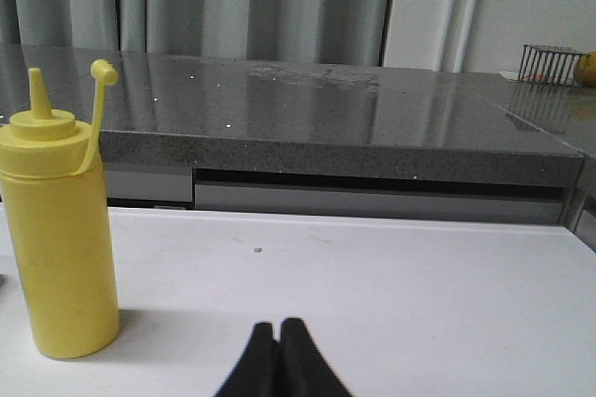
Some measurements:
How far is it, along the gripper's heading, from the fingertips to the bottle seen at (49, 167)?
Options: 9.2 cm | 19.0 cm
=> 19.0 cm
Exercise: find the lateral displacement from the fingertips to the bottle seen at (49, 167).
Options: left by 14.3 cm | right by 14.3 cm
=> left by 14.3 cm
